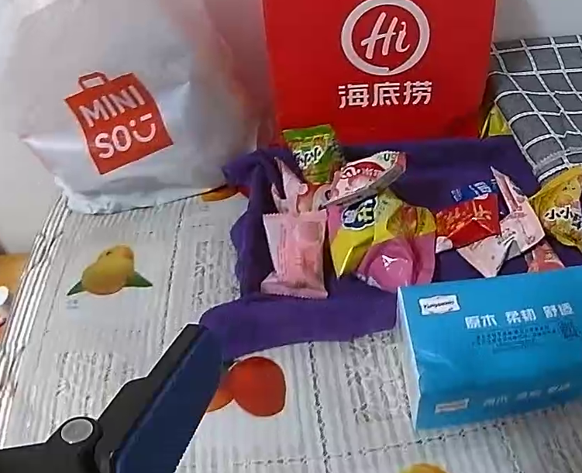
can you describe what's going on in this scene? a table with a fruit-print cover holds a purple cloth with a bunch of wrapped snacks on it. around it are a white miniso bag, a red bag with a white hi logo, a blue tissue pack and a grey checked cloth. part of a dark gripper reaches in from the lower left.
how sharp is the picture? a bit soft and grainy
depth from camera for the red paper bag seen at x=379, y=9 About 0.397 meters
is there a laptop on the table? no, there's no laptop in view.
